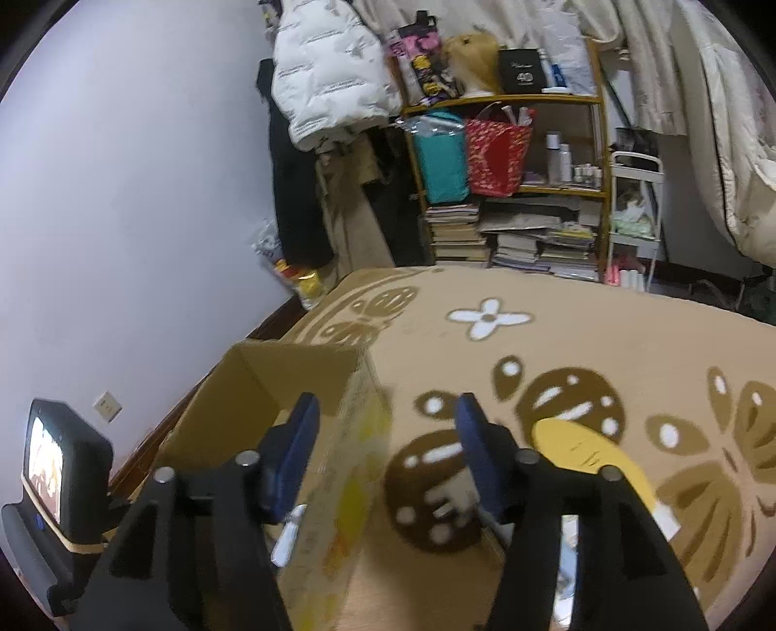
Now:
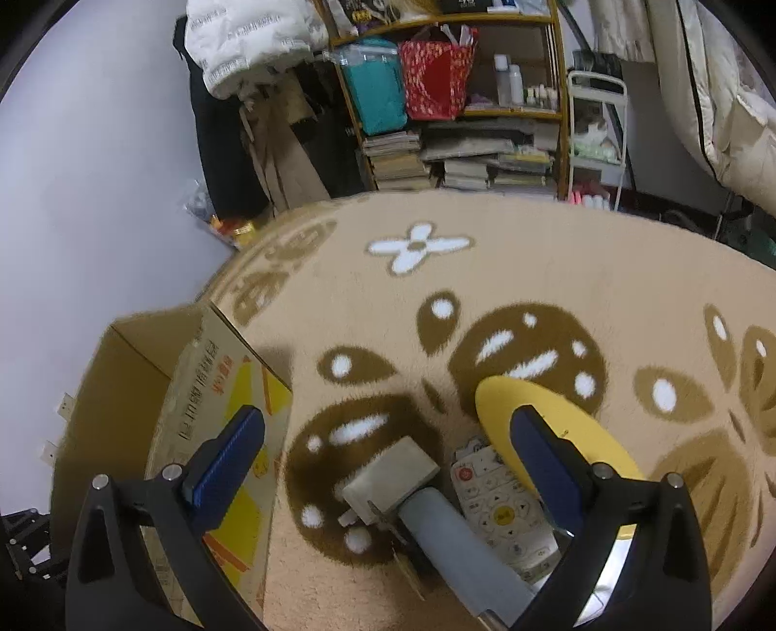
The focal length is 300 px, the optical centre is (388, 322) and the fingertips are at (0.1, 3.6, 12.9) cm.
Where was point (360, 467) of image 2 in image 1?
[447, 479]
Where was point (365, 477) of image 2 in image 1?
[450, 487]
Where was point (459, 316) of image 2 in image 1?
[522, 375]
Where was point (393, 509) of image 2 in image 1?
[470, 511]
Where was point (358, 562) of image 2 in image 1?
[439, 551]
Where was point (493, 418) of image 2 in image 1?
[547, 446]
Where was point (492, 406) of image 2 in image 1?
[546, 438]
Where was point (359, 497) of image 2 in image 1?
[444, 502]
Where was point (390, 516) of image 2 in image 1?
[467, 516]
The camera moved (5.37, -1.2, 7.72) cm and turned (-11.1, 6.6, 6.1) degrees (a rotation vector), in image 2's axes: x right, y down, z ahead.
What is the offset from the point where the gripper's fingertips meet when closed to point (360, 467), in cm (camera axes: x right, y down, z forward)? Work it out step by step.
Same point in image 1: (447, 479)
Lens distortion: too large to triangulate
Depth by eye ≈ 18.0 cm
Right of the camera ≈ -1.8 cm
Down from the camera ≈ 9.5 cm
From the fingertips = (right, down, depth) − fingertips = (-1.8, 9.5, 18.0) − (0.1, 3.6, 12.9) = (-1.9, 5.9, 5.1) cm
Between the fingers? no
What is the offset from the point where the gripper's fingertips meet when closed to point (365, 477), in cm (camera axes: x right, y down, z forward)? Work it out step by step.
Same point in image 1: (450, 487)
Lens distortion: too large to triangulate
Depth by eye ≈ 14.0 cm
Right of the camera ≈ -1.1 cm
Down from the camera ≈ 8.0 cm
From the fingertips = (right, down, depth) − fingertips = (-1.1, 8.0, 14.0) − (0.1, 3.6, 12.9) = (-1.2, 4.4, 1.1) cm
Between the fingers? no
